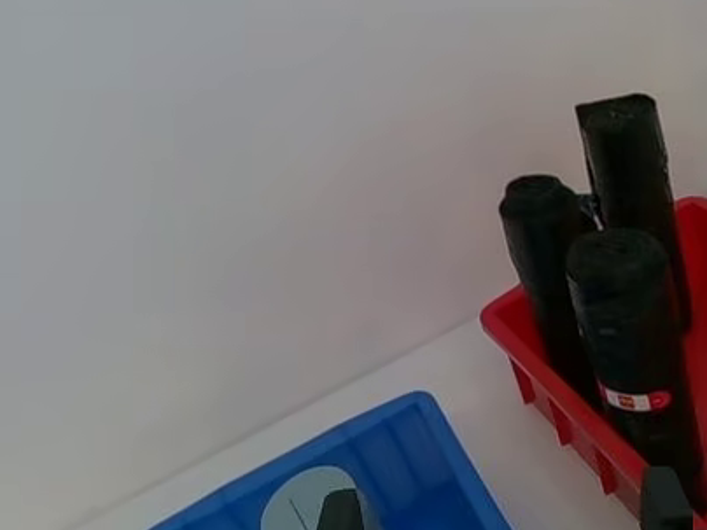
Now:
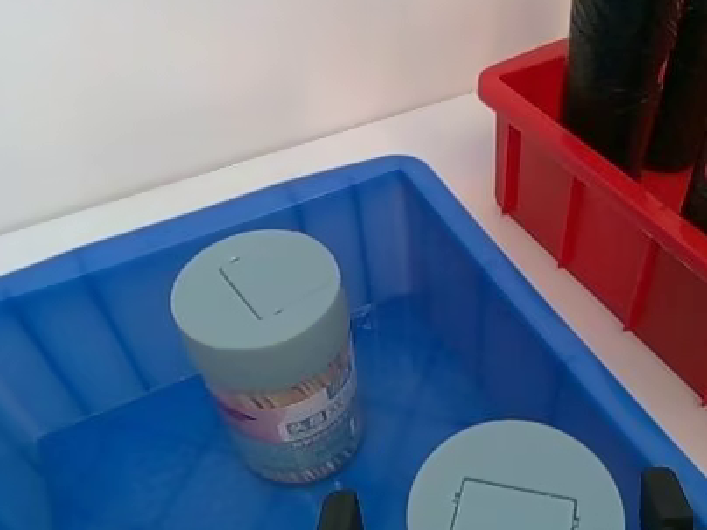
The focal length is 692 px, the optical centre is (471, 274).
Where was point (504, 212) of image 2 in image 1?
[527, 402]
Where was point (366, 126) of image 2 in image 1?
[435, 341]
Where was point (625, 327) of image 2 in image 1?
[606, 492]
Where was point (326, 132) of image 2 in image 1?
[405, 351]
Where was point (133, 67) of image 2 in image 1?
[263, 342]
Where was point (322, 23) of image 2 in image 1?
[384, 282]
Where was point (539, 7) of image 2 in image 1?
hidden
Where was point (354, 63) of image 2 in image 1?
[414, 301]
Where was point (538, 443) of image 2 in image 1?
out of view
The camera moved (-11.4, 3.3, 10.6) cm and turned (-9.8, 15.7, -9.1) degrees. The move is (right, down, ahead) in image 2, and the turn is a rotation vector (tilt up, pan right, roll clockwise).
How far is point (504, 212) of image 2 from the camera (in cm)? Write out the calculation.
Match in image 1: (527, 402)
Lens distortion: small
Corrected for the turn = (527, 402) rotated by (9.8, -15.7, 9.1) degrees = (325, 275)
Shift in x = 325 - 504 = -179 px
Pixels from centre = 325 - 471 = -146 px
Depth = (focal length * move right - pixels from centre * move ahead) / shift = (692 * (-11.4) - (-146) * 10.6) / (-179) = (-7888.8 - (-1547.6)) / (-179) = -6341.2 / (-179) = 35.4 cm
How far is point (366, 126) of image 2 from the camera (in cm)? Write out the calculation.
Match in image 1: (435, 341)
Lens distortion: small
Corrected for the turn = (435, 341) rotated by (9.8, -15.7, 9.1) degrees = (236, 200)
Shift in x = 236 - 366 = -130 px
Pixels from centre = 236 - 471 = -235 px
Depth = (focal length * move right - pixels from centre * move ahead) / shift = (692 * (-11.4) - (-235) * 10.6) / (-130) = (-7888.8 - (-2491)) / (-130) = -5397.8 / (-130) = 41.5 cm
